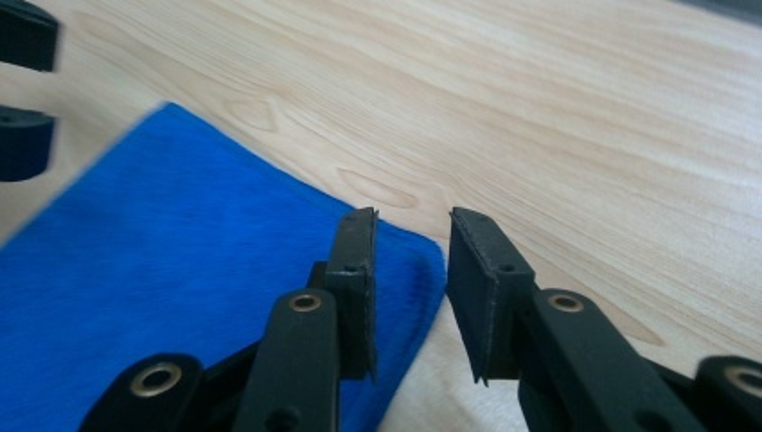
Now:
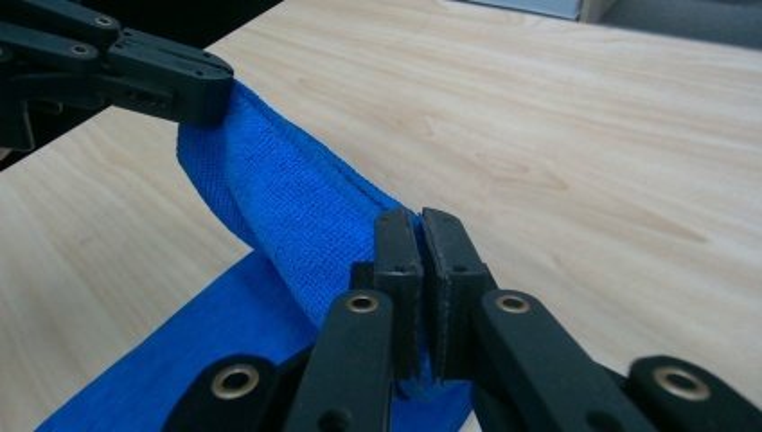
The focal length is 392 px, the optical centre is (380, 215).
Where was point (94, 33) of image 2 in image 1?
moved
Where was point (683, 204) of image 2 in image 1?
[633, 272]
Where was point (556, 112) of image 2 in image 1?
[464, 98]
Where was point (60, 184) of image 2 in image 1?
out of view
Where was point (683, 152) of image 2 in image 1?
[635, 178]
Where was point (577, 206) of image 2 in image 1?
hidden
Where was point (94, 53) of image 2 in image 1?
moved
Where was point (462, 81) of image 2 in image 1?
[333, 36]
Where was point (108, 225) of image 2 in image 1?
out of view
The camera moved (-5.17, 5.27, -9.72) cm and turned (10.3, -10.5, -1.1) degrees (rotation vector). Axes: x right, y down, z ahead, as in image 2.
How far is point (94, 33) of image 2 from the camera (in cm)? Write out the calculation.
Same point in image 1: it moved, so can't triangulate
Estimated depth ≈ 14.5 cm
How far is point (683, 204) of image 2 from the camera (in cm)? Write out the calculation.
Same point in image 1: (633, 272)
Lens distortion: small
Corrected for the turn = (633, 272) rotated by (-10.3, 10.5, 1.1) degrees = (765, 369)
Disparity in y = 369 − 204 = 165 px
Pixels from centre = 369 − 215 = 154 px
Depth = (focal length × move down − pixels from centre × move ahead) / disparity = (392 × 5.27 − 154 × (-9.72)) / 165 = (2065.84 − (-1496.88)) / 165 = 3562.72 / 165 = 21.6 cm
